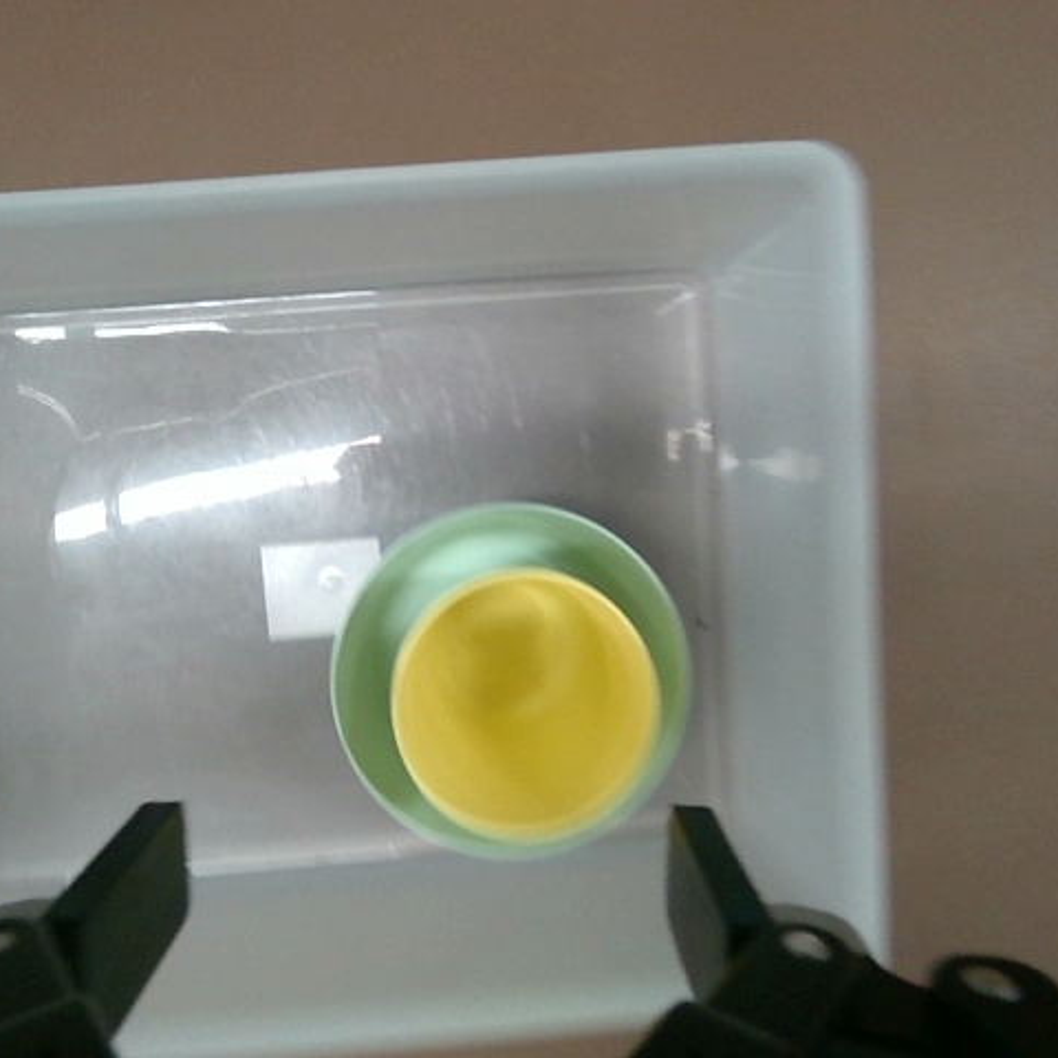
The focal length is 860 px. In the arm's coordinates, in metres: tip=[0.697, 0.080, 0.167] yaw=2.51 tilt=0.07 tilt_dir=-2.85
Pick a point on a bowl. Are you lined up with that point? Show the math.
Bowl: pixel (362, 671)
Going straight down, the gripper lands at: (435, 726)
Gap right in the image ≈ -0.024 m
Gap up in the image ≈ 0.014 m
Image right, in the arm's axes = (cos(yaw), sin(yaw)) = (cos(2.51), sin(2.51)) = (-0.807, 0.590)
Image up, in the arm's axes = (-sin(yaw), cos(yaw)) = (-0.590, -0.807)
Move = gap right × image right + gap up × image up = -0.024 × (-0.807, 0.590) + 0.014 × (-0.590, -0.807) = (0.011, -0.025) m
Target = tip + move = (0.697, 0.080) + (0.011, -0.025) = (0.708, 0.055) m
Distance to move = √(0.011² + (-0.025)²) = 0.027 m
Lined up (within 0.02 m)? 0.027 ≥ 0.02, so no
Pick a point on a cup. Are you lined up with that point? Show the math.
Cup: pixel (523, 702)
Going straight down, the gripper lands at: (435, 726)
Gap right in the image ≈ 0.031 m
Gap up in the image ≈ -0.003 m
Image right, in the arm's axes = (cos(yaw), sin(yaw)) = (cos(2.51), sin(2.51)) = (-0.807, 0.590)
Image up, in the arm's axes = (-sin(yaw), cos(yaw)) = (-0.590, -0.807)
Move = gap right × image right + gap up × image up = 0.031 × (-0.807, 0.590) + (-0.003) × (-0.590, -0.807) = (-0.023, 0.021) m
Target = tip + move = (0.697, 0.080) + (-0.023, 0.021) = (0.674, 0.101) m
Distance to move = √((-0.023)² + 0.021²) = 0.031 m
Lined up (within 0.02 m)? 0.031 ≥ 0.02, so no
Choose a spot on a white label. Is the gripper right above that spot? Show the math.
White label: pixel (316, 587)
Going straight down, the gripper lands at: (435, 726)
Gap right in the image ≈ -0.046 m
Gap up in the image ≈ 0.038 m
Image right, in the arm's axes = (cos(yaw), sin(yaw)) = (cos(2.51), sin(2.51)) = (-0.807, 0.590)
Image up, in the arm's axes = (-sin(yaw), cos(yaw)) = (-0.590, -0.807)
Move = gap right × image right + gap up × image up = -0.046 × (-0.807, 0.590) + 0.038 × (-0.590, -0.807) = (0.015, -0.058) m
Target = tip + move = (0.697, 0.080) + (0.015, -0.058) = (0.712, 0.022) m
Distance to move = √(0.015² + (-0.058)²) = 0.060 m
Lined up (within 0.02 m)? 0.060 ≥ 0.02, so no
